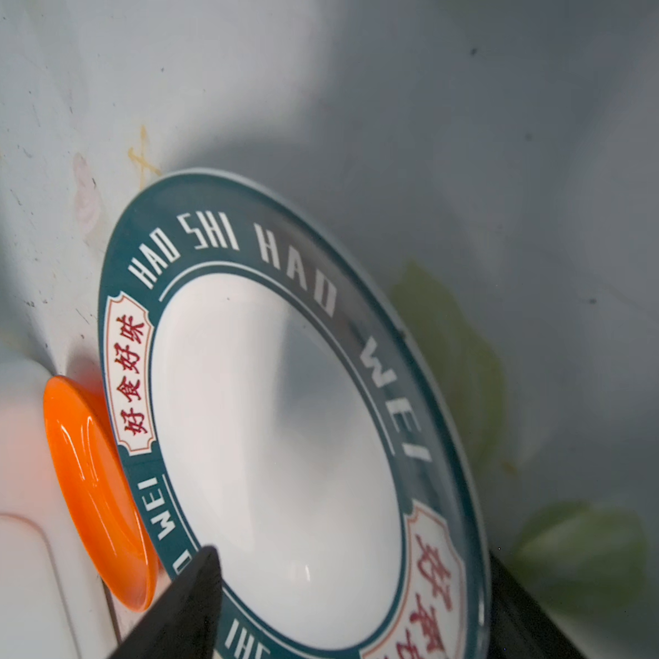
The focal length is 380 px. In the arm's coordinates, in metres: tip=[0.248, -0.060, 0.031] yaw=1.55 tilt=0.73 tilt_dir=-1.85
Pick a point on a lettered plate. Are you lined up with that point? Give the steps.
Lettered plate: at (288, 443)
Where the gripper would land, going straight down: (366, 522)
Gap right in the image ≈ -0.030 m
Gap up in the image ≈ 0.012 m
Image right, in the arm's axes = (cos(yaw), sin(yaw)) = (cos(1.55), sin(1.55)) = (0.021, 1.000)
Image up, in the arm's axes = (-sin(yaw), cos(yaw)) = (-1.000, 0.021)
Move = gap right × image right + gap up × image up = -0.030 × (0.021, 1.000) + 0.012 × (-1.000, 0.021) = (-0.013, -0.030) m
Goal = tip + move = (0.248, -0.060) + (-0.013, -0.030) = (0.235, -0.090) m
Distance to move = √((-0.013)² + (-0.030)²) = 0.033 m
Lined up (within 0.02 m)? 0.033 ≥ 0.02, so no
